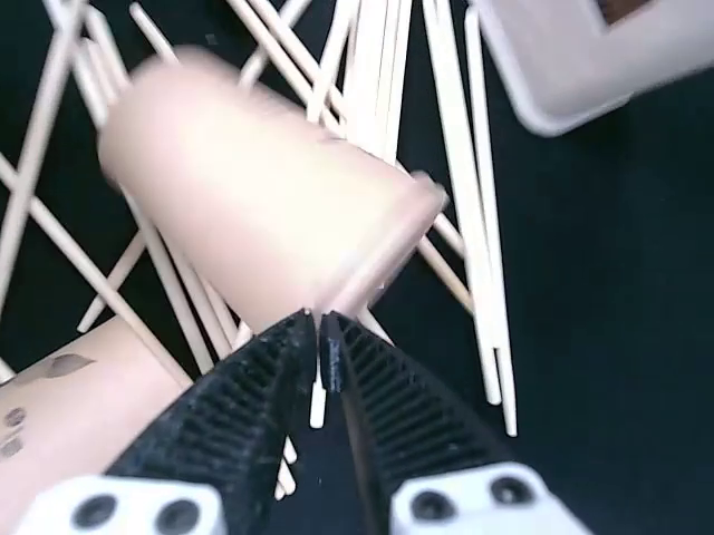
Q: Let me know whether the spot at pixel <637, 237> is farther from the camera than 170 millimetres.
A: yes
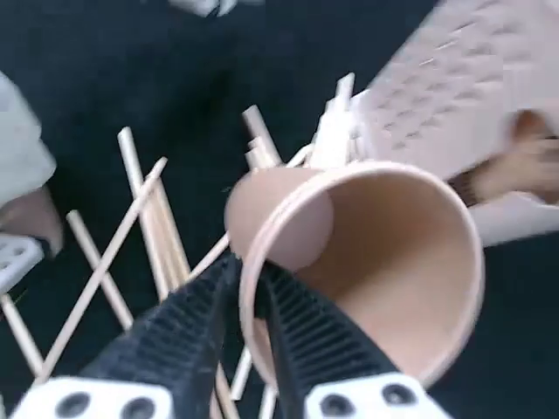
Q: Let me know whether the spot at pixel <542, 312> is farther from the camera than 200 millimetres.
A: yes
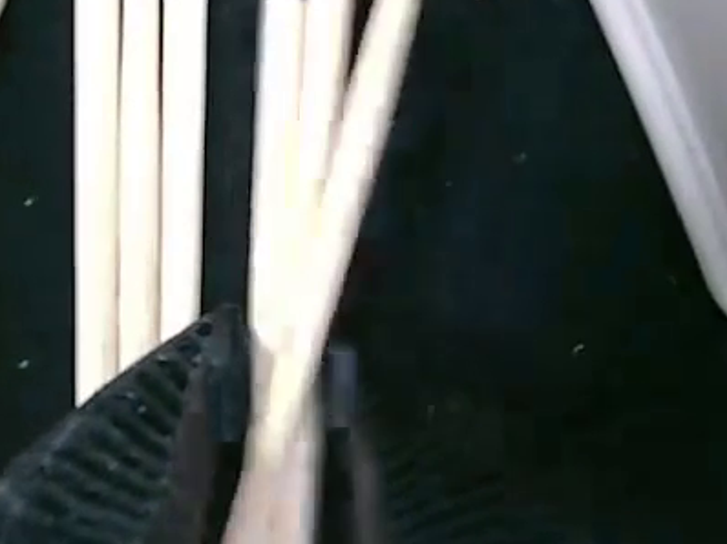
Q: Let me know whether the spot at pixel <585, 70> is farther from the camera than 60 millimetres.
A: yes
